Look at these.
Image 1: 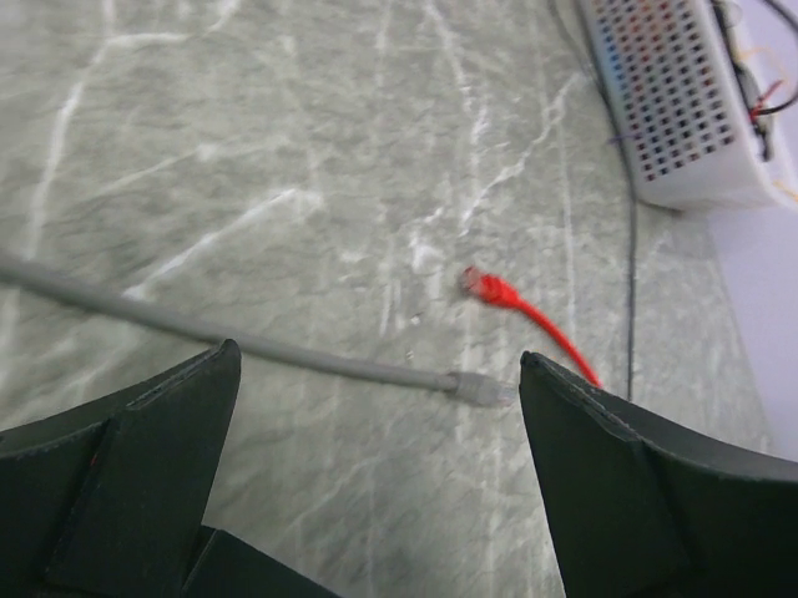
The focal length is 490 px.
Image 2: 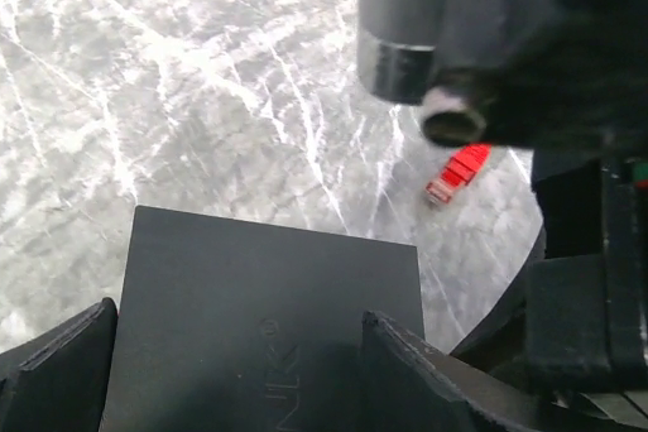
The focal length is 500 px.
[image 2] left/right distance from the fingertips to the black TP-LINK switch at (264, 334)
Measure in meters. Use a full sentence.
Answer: The horizontal offset in the image from the tool tip to the black TP-LINK switch at (264, 334) is 0.007 meters right.
